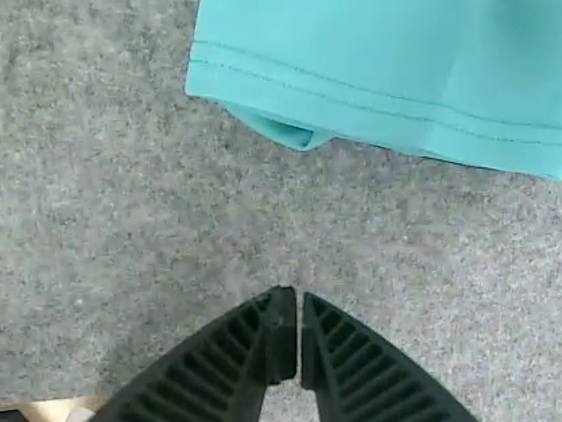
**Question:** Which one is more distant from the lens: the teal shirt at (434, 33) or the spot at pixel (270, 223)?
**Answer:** The spot at pixel (270, 223).

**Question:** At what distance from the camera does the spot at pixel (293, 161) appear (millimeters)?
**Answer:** Approximately 251 mm.

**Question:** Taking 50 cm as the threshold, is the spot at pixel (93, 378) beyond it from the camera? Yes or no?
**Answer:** No.

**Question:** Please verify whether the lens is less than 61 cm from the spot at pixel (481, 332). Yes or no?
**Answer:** Yes.

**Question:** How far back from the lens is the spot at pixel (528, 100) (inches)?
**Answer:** Approximately 8.2 in.

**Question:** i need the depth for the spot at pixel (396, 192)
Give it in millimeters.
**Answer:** Approximately 257 mm.

